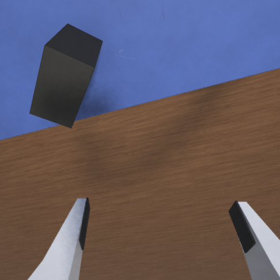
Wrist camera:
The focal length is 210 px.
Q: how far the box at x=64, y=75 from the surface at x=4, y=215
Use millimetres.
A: Close to 2148 millimetres.
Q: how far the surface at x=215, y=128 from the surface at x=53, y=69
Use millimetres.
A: Close to 1292 millimetres.
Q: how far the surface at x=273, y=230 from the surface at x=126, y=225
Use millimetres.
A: Close to 1539 millimetres.
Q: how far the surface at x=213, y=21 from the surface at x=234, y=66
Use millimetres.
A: Close to 67 millimetres.
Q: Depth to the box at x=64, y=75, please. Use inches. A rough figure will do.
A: 7 inches from the camera.
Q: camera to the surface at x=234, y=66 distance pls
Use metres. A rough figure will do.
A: That's 0.28 metres.
